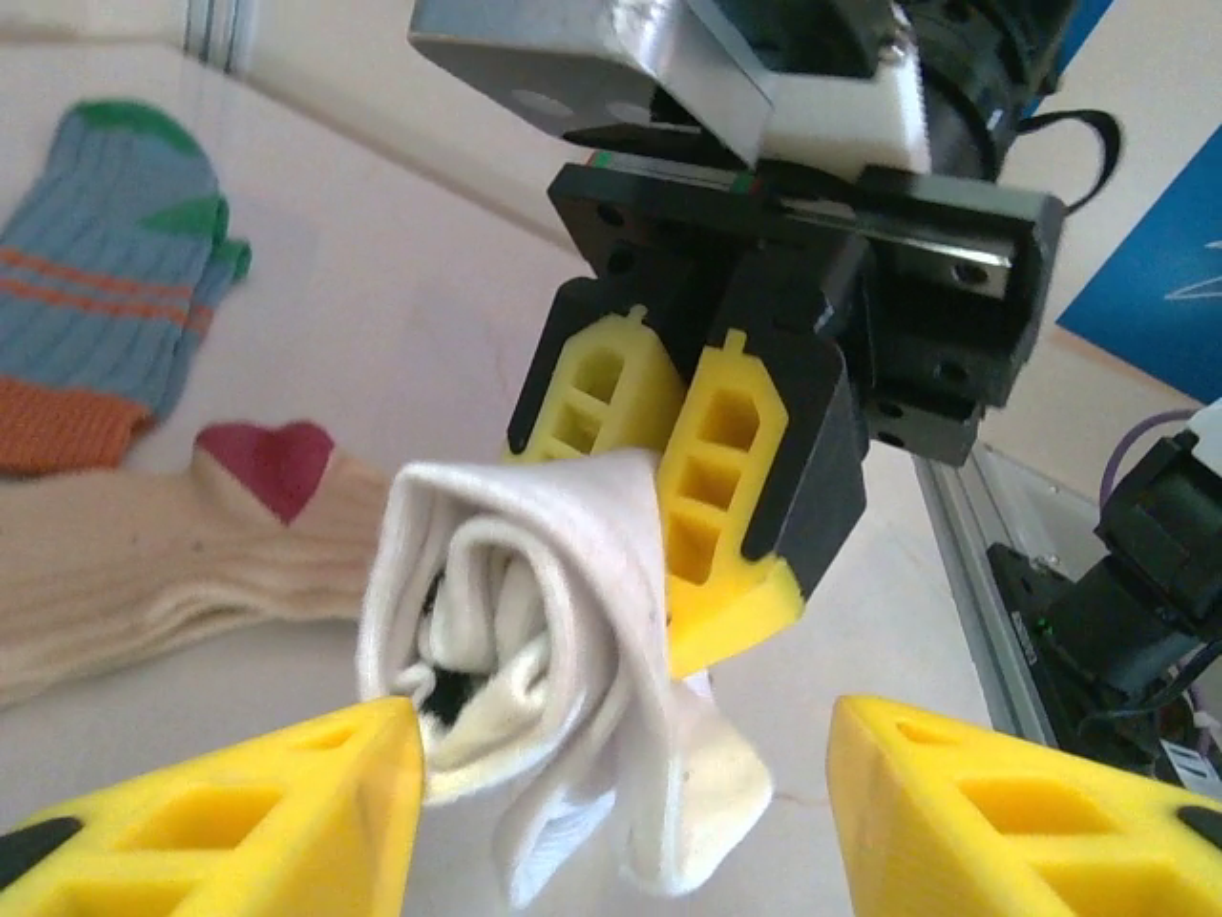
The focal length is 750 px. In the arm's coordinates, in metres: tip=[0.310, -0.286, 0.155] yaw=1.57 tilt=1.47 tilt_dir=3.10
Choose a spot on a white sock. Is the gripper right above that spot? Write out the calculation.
White sock: at (533, 669)
Spot straight below the gripper: (577, 808)
Error right in the picture ≈ -0.013 m
Error up in the picture ≈ 0.005 m
Picture right, in the arm's axes = (cos(yaw), sin(yaw)) = (cos(1.57), sin(1.57)) = (0.001, 1.000)
Picture up, in the arm's axes = (-sin(yaw), cos(yaw)) = (-1.000, 0.001)
Move = error right × picture right + error up × picture up = -0.013 × (0.001, 1.000) + 0.005 × (-1.000, 0.001) = (-0.005, -0.013) m
Target = tip + move = (0.310, -0.286) + (-0.005, -0.013) = (0.305, -0.299) m
Length of the move = √((-0.005)² + (-0.013)²) = 0.014 m
Lined up (within 0.02 m)? 0.014 < 0.02, so yes
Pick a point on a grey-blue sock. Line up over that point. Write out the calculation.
Grey-blue sock: at (96, 270)
Spot straight below the gripper: (577, 808)
Error right in the picture ≈ -0.204 m
Error up in the picture ≈ 0.262 m
Picture right, in the arm's axes = (cos(yaw), sin(yaw)) = (cos(1.57), sin(1.57)) = (0.001, 1.000)
Picture up, in the arm's axes = (-sin(yaw), cos(yaw)) = (-1.000, 0.001)
Move = error right × picture right + error up × picture up = -0.204 × (0.001, 1.000) + 0.262 × (-1.000, 0.001) = (-0.262, -0.204) m
Target = tip + move = (0.310, -0.286) + (-0.262, -0.204) = (0.048, -0.490) m
Length of the move = √((-0.262)² + (-0.204)²) = 0.332 m
Lined up before the move (within 0.02 m)? 0.332 ≥ 0.02, so no
